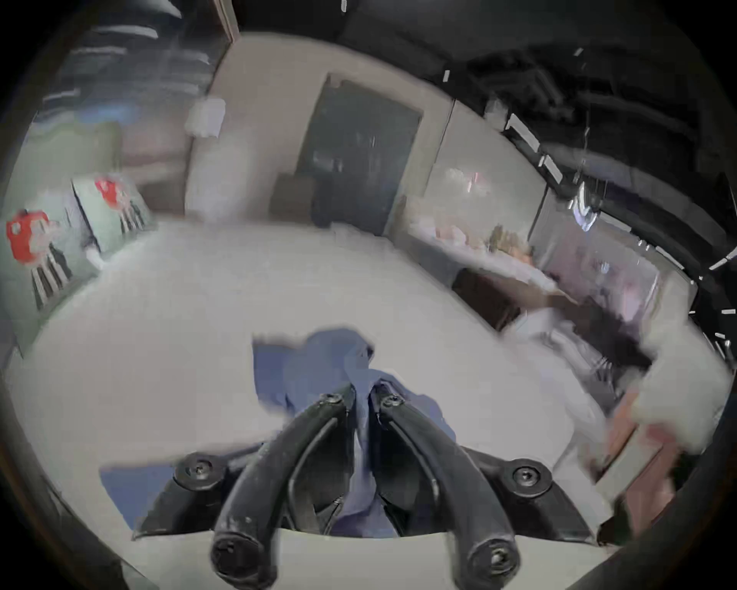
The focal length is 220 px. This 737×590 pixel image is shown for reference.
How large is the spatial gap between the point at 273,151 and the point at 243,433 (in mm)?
2787

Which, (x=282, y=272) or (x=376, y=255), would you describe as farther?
(x=376, y=255)

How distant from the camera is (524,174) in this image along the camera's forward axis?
3.437 meters

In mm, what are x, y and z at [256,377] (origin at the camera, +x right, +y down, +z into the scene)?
(-191, 141, 322)

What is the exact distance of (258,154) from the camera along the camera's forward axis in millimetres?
1996

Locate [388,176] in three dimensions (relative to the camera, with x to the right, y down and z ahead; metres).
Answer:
(0.269, -1.643, 2.763)

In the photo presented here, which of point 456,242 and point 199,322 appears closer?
point 199,322

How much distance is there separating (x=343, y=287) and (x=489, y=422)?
1.882 ft

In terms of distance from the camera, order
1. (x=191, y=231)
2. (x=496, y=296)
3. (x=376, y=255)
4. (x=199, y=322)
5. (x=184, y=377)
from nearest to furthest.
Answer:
(x=184, y=377), (x=199, y=322), (x=191, y=231), (x=376, y=255), (x=496, y=296)

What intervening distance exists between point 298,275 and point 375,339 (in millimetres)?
346

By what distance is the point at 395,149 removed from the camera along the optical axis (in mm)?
2563

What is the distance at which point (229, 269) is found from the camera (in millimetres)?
600

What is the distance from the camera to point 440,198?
3194 mm

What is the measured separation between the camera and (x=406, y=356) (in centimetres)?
49.6

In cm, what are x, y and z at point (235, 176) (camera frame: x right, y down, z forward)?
(-156.2, -138.7, 201.4)

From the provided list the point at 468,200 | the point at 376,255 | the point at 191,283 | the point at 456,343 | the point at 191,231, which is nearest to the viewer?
the point at 191,283

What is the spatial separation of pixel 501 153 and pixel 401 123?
7.114 ft

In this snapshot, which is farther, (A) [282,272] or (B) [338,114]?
(B) [338,114]

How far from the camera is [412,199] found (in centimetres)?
289.1

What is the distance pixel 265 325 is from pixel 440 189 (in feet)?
11.353

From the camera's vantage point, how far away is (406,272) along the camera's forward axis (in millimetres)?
1071

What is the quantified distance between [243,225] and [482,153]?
12.729ft

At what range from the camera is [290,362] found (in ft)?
1.222
